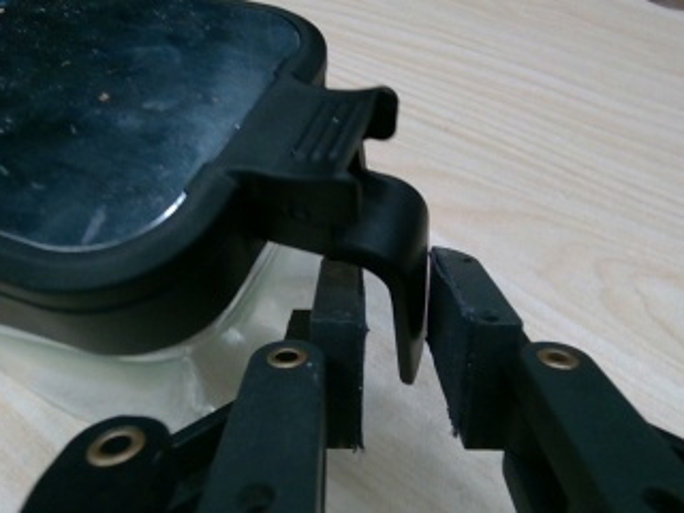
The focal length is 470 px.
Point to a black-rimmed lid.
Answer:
(86, 129)

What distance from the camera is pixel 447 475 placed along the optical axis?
124 millimetres

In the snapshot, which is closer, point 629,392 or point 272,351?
point 272,351

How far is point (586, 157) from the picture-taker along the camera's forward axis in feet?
0.663

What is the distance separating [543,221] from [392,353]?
0.084 m

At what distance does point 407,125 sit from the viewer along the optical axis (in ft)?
0.700

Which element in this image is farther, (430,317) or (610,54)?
(610,54)

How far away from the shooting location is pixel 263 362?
6.9 centimetres

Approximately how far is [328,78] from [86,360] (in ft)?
0.555

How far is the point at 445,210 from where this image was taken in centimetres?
18.1

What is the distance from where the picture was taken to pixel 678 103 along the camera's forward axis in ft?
0.747

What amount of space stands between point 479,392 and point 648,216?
150mm

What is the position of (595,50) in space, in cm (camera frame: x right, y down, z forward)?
(14.4, -11.7, 25.8)

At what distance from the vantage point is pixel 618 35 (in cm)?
26.8

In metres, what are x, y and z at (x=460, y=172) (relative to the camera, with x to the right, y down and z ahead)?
(0.050, -0.036, 0.195)

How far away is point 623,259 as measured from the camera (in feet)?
0.548

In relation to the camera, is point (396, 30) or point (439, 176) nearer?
point (439, 176)
